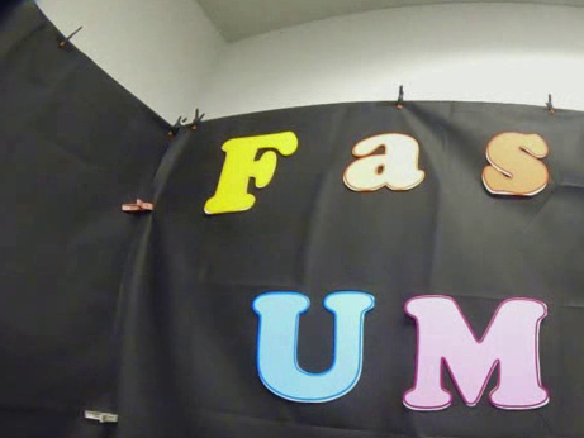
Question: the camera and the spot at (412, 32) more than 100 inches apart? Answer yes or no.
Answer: No

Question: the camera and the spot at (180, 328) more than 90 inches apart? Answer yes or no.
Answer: No

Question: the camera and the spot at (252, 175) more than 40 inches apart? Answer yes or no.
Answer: Yes

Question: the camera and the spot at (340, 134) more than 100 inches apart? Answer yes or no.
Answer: No

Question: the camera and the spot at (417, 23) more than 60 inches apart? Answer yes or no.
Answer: Yes

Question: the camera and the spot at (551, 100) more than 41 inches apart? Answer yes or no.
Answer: Yes

